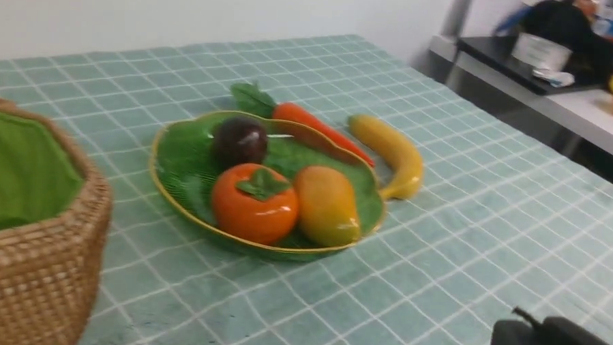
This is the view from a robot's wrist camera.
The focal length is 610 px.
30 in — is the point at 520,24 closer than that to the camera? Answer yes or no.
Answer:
No.
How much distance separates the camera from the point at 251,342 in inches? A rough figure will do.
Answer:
20 in.
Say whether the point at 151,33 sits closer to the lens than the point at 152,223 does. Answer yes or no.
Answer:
No.
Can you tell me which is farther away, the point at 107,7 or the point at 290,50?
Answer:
The point at 290,50.
